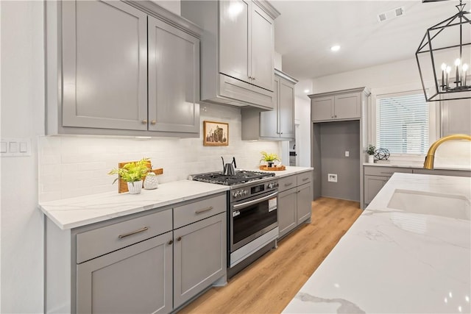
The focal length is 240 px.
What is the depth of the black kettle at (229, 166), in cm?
272.5
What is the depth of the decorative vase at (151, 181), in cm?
205.4
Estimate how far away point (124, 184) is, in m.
1.972
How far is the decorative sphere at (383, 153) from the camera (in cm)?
490.2
